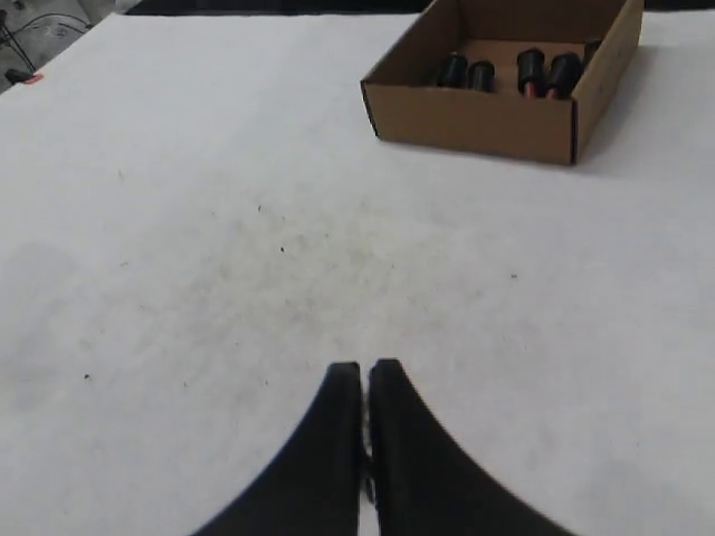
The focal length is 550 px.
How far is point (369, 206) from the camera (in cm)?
37.3
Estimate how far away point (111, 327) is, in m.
0.350
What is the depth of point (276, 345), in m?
0.310
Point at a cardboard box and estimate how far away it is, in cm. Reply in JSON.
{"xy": [503, 123], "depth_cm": 35.3}
